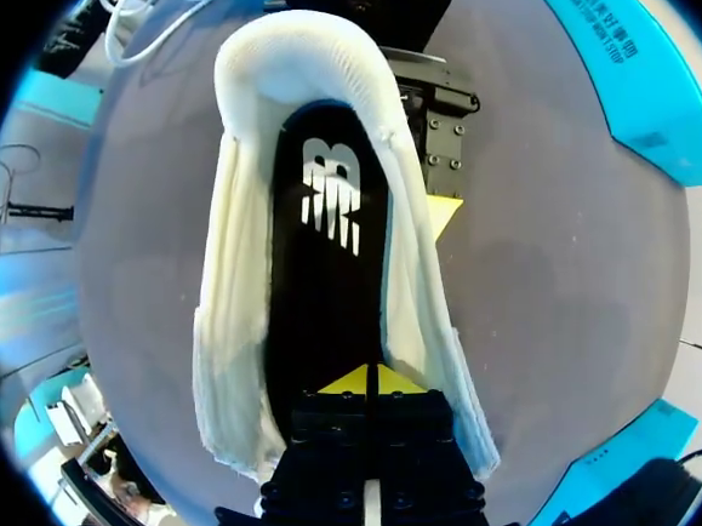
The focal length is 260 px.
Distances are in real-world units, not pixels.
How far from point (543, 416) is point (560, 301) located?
0.12 meters

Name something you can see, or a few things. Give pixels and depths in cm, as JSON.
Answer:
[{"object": "black insole", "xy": [326, 253], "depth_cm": 11.6}]

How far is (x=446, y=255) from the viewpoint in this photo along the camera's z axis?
0.504ft

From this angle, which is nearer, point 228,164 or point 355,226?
point 228,164

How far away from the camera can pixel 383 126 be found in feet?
0.19

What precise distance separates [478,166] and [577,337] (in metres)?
0.17

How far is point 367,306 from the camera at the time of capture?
11.6cm

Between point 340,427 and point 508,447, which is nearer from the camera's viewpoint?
point 340,427

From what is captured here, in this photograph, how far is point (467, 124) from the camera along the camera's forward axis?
14.8cm

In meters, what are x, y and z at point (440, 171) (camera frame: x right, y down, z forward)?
(0.043, -0.045, 0.114)

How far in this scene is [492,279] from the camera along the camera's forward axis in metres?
0.15

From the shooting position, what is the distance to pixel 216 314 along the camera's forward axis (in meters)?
0.08

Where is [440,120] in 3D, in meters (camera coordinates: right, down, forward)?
(0.045, -0.075, 0.112)

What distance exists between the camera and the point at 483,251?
0.499 feet

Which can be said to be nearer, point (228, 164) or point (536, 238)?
point (228, 164)

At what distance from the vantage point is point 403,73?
0.10 meters

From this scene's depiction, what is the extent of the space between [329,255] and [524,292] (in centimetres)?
14.1

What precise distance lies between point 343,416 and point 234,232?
7.0cm
